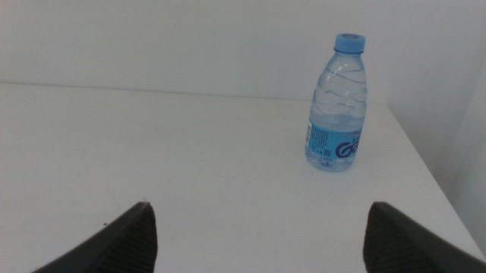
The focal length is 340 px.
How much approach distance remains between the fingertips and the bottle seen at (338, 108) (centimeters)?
about 27.5 cm

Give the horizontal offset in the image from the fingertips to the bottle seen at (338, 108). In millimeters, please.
right 100 mm

